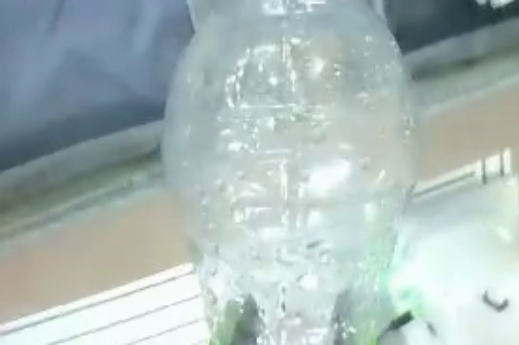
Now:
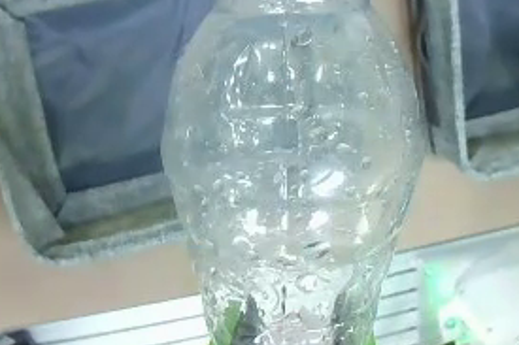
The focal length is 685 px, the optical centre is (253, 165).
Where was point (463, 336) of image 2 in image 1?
[419, 305]
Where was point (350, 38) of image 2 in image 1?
moved
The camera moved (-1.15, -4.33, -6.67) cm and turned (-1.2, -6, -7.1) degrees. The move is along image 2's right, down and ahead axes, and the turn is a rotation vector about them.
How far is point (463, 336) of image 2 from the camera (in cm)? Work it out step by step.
In image 1: (419, 305)
Lens distortion: too large to triangulate
Depth by eye ≈ 84.9 cm
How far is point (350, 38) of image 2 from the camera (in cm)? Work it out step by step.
In image 1: it moved, so can't triangulate
Depth by eye ≈ 9.9 cm
